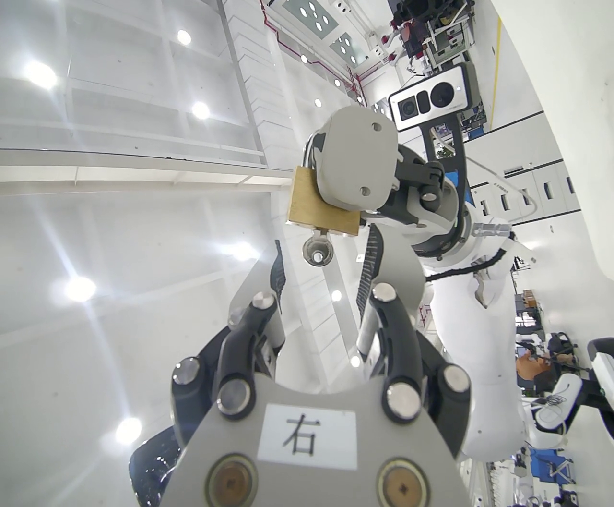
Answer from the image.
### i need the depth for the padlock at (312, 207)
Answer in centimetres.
13.5 cm.

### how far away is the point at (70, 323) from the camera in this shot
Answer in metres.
1.803 m.

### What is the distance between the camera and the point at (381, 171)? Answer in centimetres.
13.0 cm.

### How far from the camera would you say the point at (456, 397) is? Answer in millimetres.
64 mm.

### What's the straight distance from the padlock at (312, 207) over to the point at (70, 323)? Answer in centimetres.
275.7 cm.

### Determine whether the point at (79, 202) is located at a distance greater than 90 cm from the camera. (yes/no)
Yes.

